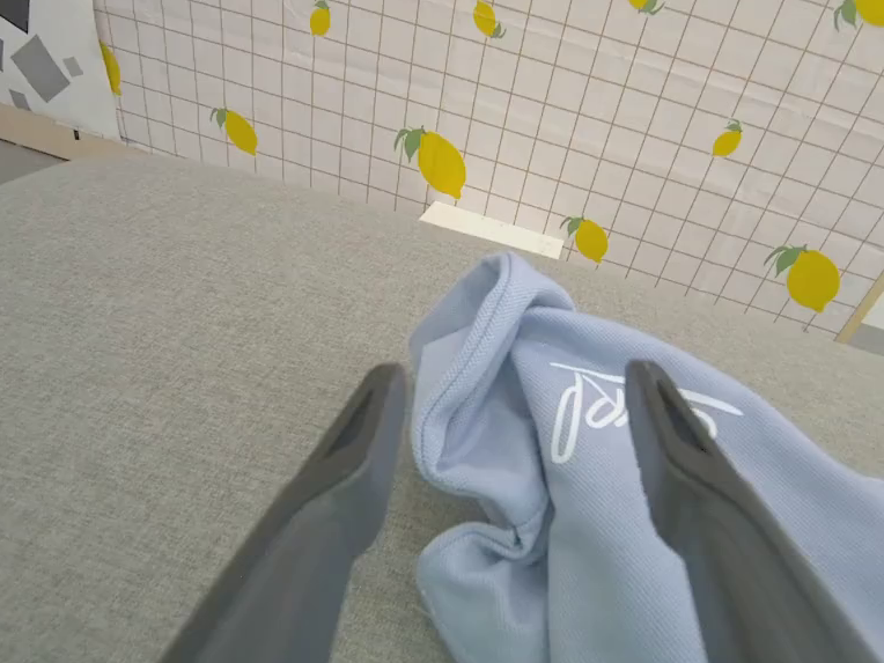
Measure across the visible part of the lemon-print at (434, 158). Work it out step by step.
Physical size ~ 12.0 cm
Opposite edges: (404, 128), (462, 186)
Size in the image = sqrt((462 - 404)**2 + (186 - 128)**2) = 82 px
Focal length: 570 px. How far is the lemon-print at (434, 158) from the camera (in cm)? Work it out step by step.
Distance from the camera = focal length * physical size / size in the image = 570 * 12.0 / 82 = 83.4 cm
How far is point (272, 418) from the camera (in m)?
0.213
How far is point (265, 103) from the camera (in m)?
0.873
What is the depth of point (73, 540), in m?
0.163
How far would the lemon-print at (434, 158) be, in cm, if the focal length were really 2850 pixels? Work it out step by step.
Distance from the camera = focal length * physical size / size in the image = 2850 * 12.0 / 82 = 417.1 cm
